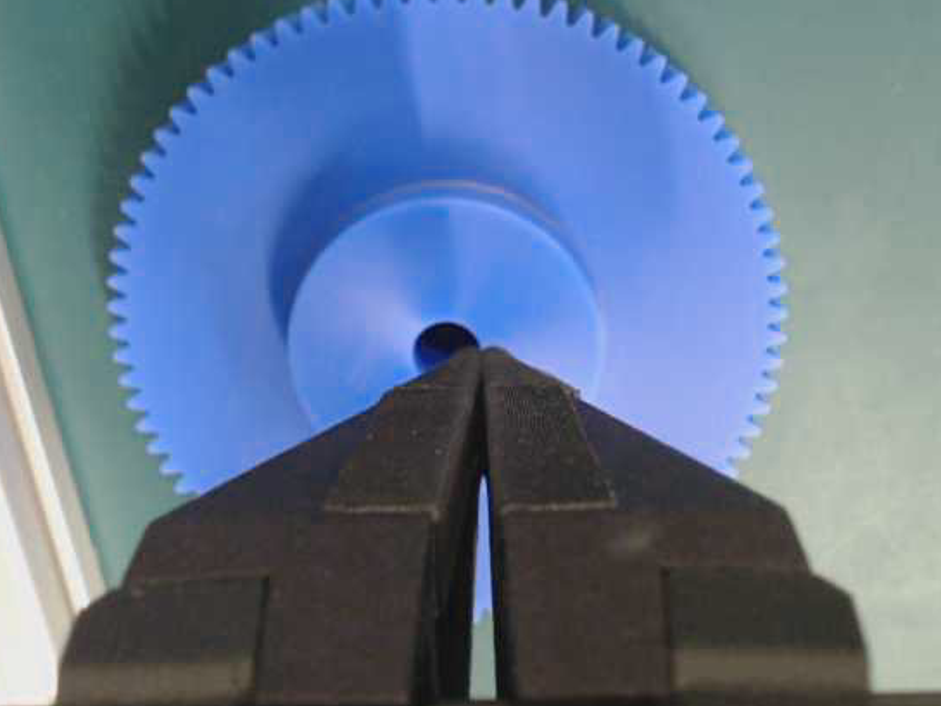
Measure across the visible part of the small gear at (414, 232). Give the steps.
Real size ≈ 12.0 cm
Edge pixels: (120, 243), (770, 219)
Size in the image = sqrt((770 - 120)^2 + (243 - 219)^2) = 650 px
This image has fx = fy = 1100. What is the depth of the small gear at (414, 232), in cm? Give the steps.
Distance from the camera = focal length * real size / size in the image = 1100 * 12.0 / 650 = 20.3 cm
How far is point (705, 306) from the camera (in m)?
0.207
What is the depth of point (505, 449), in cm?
11.5
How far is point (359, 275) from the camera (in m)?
0.195
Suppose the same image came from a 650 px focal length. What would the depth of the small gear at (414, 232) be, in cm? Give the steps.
Distance from the camera = focal length * real size / size in the image = 650 * 12.0 / 650 = 12.0 cm
